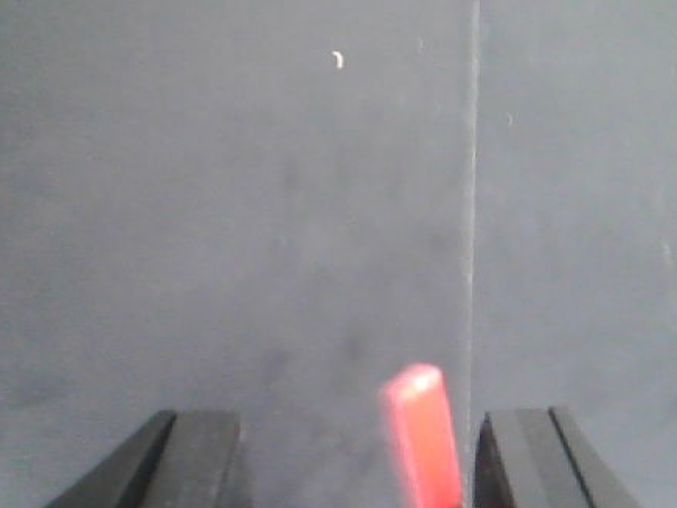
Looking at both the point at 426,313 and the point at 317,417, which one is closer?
the point at 317,417

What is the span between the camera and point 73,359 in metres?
0.210

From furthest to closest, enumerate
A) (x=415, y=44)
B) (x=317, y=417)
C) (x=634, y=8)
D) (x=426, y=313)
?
(x=634, y=8), (x=415, y=44), (x=426, y=313), (x=317, y=417)

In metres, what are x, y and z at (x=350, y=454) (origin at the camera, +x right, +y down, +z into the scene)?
(0.003, 0.055, 0.208)

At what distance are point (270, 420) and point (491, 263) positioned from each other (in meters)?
0.087

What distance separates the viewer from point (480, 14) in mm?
293

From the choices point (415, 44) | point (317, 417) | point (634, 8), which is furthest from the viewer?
point (634, 8)

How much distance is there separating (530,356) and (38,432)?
0.457 ft

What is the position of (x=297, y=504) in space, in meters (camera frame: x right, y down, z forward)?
(-0.011, 0.065, 0.200)

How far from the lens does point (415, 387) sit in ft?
0.367

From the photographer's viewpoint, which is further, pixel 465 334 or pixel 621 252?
pixel 621 252

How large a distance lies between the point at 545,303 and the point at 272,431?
0.095 metres

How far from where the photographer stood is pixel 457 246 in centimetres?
24.4

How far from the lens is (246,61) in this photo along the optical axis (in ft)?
0.873

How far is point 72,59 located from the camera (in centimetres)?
25.5

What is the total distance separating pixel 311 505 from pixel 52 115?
0.470ft

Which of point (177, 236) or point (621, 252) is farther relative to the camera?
point (621, 252)

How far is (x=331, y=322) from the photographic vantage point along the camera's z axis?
0.740ft

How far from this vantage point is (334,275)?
0.233 meters

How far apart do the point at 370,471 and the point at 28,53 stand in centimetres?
17.1

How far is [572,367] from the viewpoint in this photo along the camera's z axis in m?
0.231

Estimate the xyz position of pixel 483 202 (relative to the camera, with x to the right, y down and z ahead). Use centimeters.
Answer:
(4.8, -1.7, 25.4)
